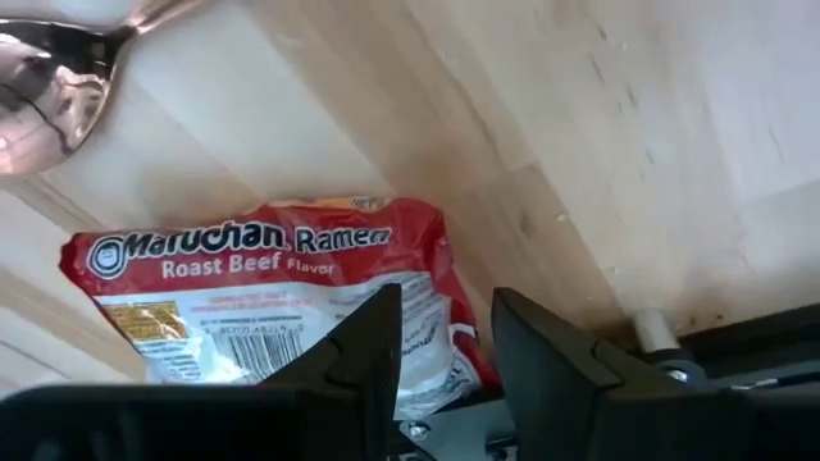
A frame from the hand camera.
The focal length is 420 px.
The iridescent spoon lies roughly 128 mm from the fingertips.
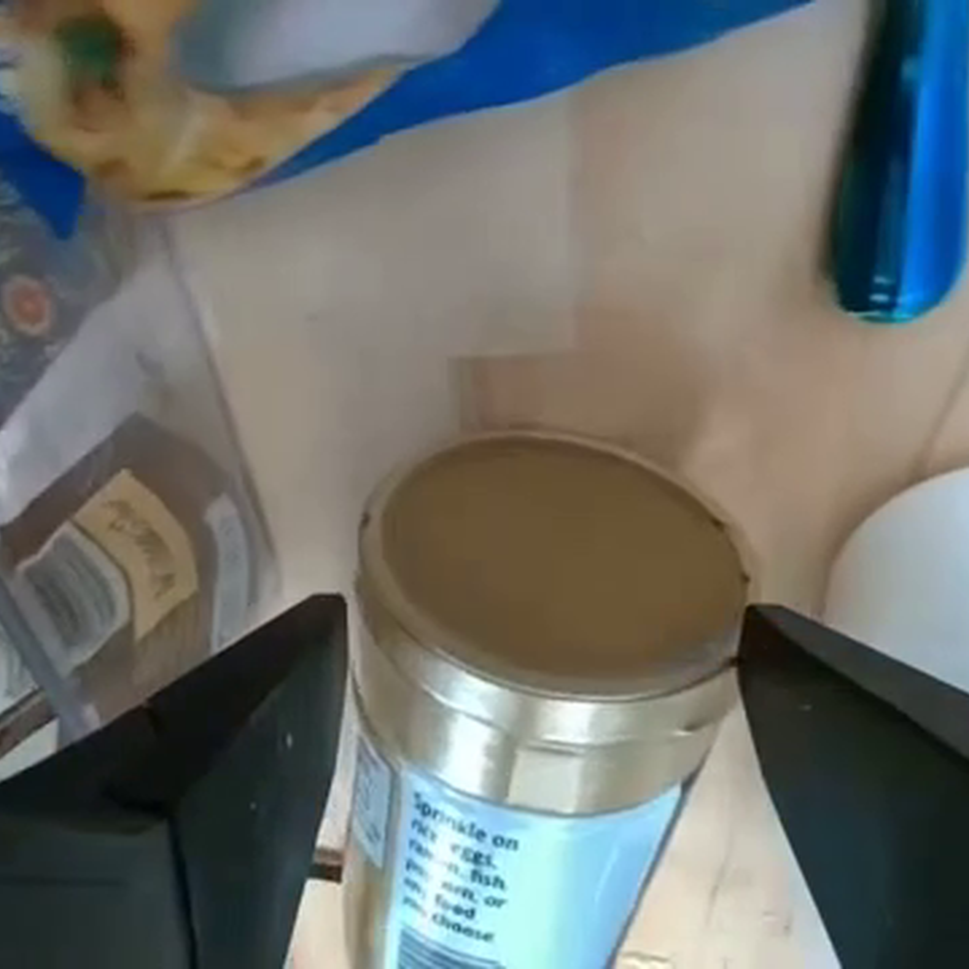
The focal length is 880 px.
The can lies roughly 9 mm from the fingertips.
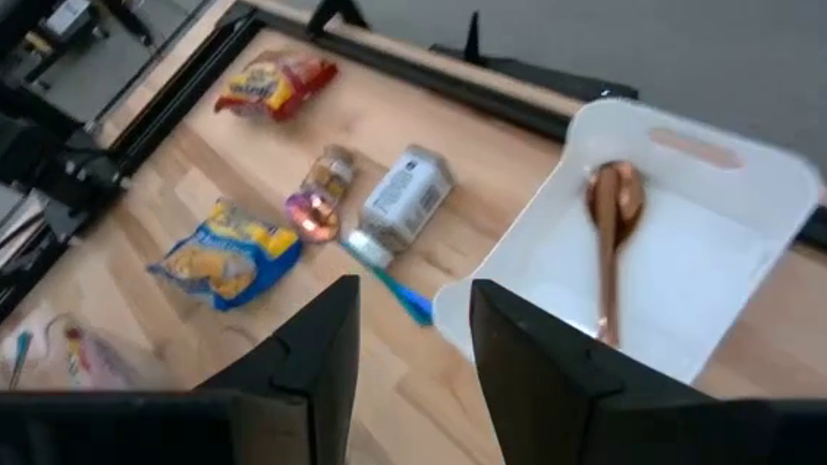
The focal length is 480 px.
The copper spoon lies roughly 298 mm from the fingertips.
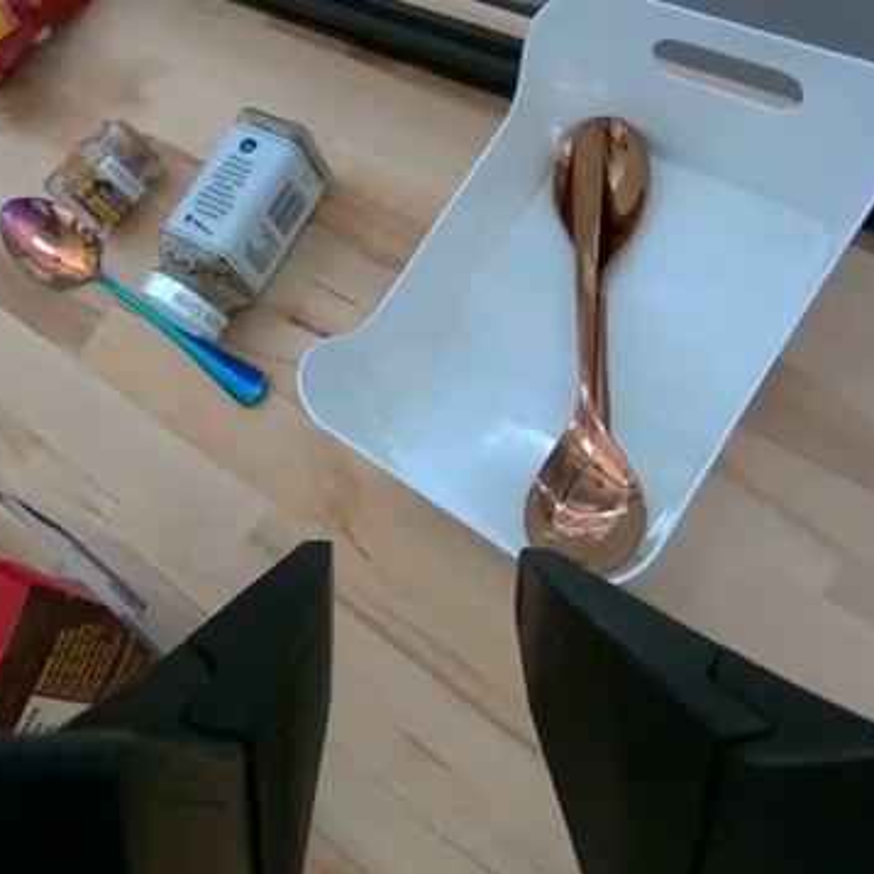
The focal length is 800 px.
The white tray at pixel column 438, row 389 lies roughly 251 mm from the fingertips.
